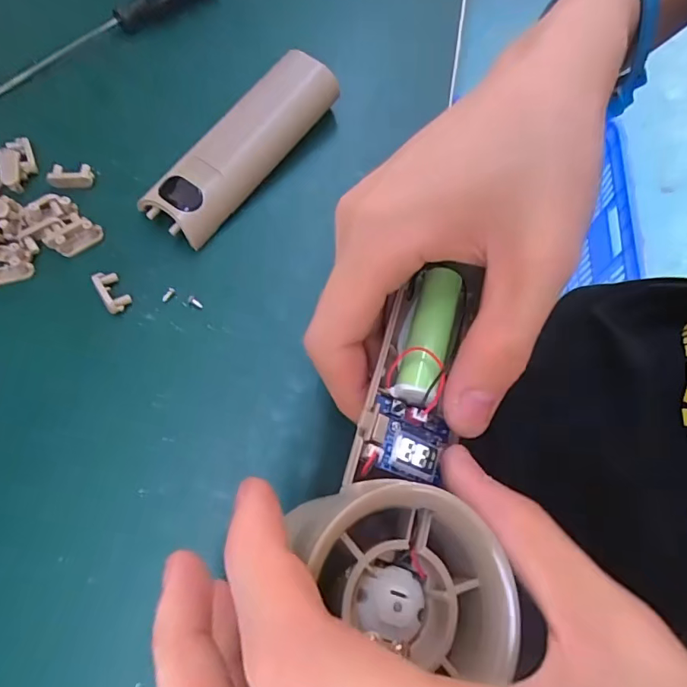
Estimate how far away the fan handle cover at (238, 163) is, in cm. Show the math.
Edges: (169, 232), (330, 71)
True size: about 10.3 cm
Size in pixels = sqrt((330 - 169)^2 + (232 - 71)^2) = 228 px
Focal length: about 480 px
Distance from the camera = focal length * true size / size in pixels = 480 * 10.3 / 228 = 21.7 cm
